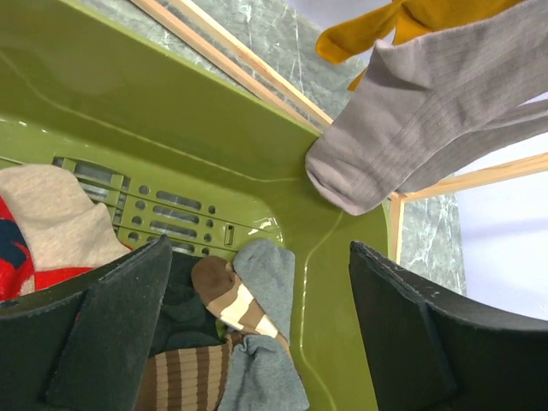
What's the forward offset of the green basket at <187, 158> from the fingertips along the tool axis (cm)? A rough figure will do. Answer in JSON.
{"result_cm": 16}
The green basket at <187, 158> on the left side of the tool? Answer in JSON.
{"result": true}
